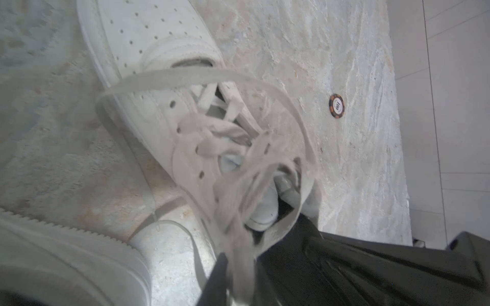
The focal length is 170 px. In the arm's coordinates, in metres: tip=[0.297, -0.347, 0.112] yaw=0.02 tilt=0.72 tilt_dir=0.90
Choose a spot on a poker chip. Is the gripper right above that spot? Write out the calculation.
Poker chip: at (337, 105)
Spot straight below the gripper: (192, 218)
Error right in the picture ≈ 0.248 m
Error up in the picture ≈ 0.152 m
Picture right, in the arm's axes = (cos(yaw), sin(yaw)) = (cos(0.02), sin(0.02)) = (1.000, 0.020)
Picture up, in the arm's axes = (-sin(yaw), cos(yaw)) = (-0.020, 1.000)
Move = error right × picture right + error up × picture up = 0.248 × (1.000, 0.020) + 0.152 × (-0.020, 1.000) = (0.245, 0.157) m
Target = tip + move = (0.297, -0.347) + (0.245, 0.157) = (0.542, -0.190) m
Length of the move = √(0.245² + 0.157²) = 0.291 m
Lined up (within 0.02 m)? 0.291 ≥ 0.02, so no
